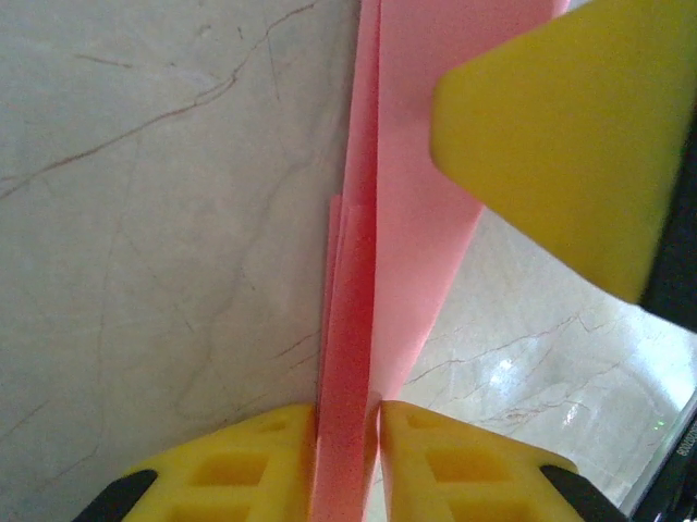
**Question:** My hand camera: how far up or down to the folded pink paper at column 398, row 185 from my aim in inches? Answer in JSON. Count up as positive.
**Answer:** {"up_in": 1.9}

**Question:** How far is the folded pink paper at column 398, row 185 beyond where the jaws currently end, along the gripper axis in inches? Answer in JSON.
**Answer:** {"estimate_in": 0.8}

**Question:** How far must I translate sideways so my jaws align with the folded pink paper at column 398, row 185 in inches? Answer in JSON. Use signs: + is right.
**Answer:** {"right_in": 0.4}

